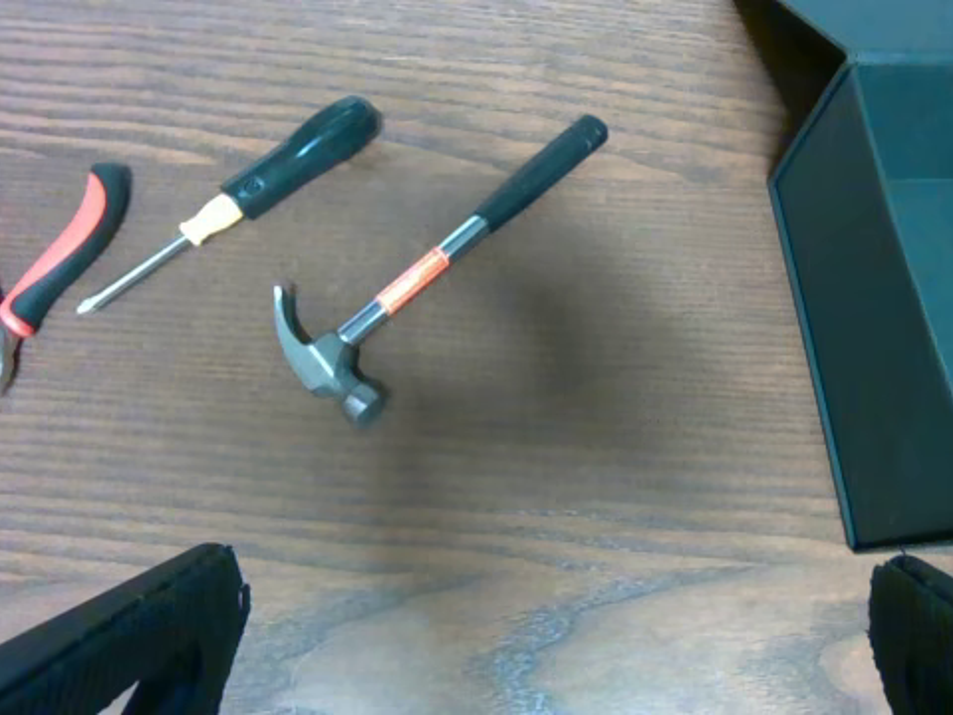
side shift to align with the hammer seen at (320, 356) (cm):
left 9.4
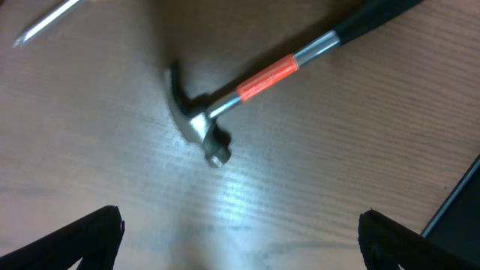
side shift to align with the hammer seen at (196, 112) (cm):
left 2.6
